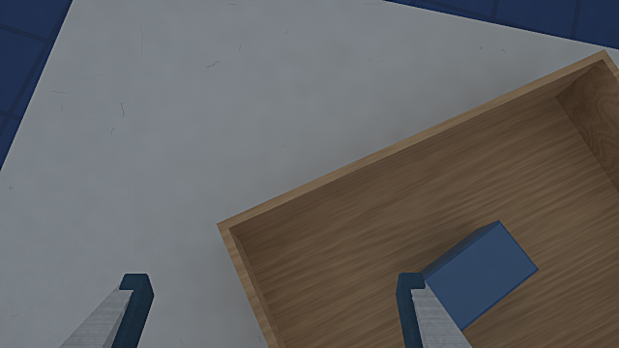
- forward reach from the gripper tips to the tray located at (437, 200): 10 centimeters
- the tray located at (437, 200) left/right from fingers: 7 centimeters to the right
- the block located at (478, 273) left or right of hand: Right
